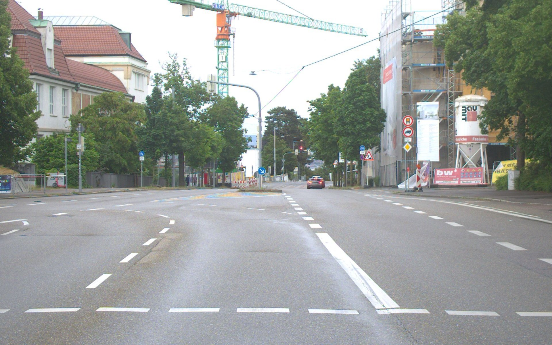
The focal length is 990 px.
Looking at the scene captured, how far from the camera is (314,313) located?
31.9 feet

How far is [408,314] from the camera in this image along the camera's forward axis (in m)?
9.78

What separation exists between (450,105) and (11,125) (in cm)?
3346

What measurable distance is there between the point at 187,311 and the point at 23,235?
37.6 ft

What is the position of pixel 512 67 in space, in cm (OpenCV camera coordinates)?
(970, -413, 4015)

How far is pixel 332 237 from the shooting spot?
64.5 ft

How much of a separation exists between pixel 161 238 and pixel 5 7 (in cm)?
4524

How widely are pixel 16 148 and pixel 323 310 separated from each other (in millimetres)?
53572

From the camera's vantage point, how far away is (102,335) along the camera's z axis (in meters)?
8.41

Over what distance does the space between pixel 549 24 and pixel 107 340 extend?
117 feet

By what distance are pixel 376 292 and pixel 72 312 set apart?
3.69 meters

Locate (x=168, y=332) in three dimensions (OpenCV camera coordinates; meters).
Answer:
(-0.93, 1.43, 8.71)

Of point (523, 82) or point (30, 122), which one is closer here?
point (523, 82)

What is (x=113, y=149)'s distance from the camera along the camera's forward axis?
7932 cm

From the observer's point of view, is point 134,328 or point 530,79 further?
point 530,79

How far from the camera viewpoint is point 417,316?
380 inches

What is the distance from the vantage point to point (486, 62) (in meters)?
46.3

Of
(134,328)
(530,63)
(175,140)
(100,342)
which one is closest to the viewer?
(100,342)

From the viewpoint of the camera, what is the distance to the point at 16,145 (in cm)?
6086

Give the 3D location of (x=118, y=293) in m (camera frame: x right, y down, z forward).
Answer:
(-1.77, 1.40, 11.19)

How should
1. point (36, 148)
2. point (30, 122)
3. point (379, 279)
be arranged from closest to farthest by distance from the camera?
point (379, 279)
point (30, 122)
point (36, 148)

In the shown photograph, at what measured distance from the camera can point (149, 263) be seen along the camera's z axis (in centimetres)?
1435

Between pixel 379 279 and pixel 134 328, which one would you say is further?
pixel 379 279
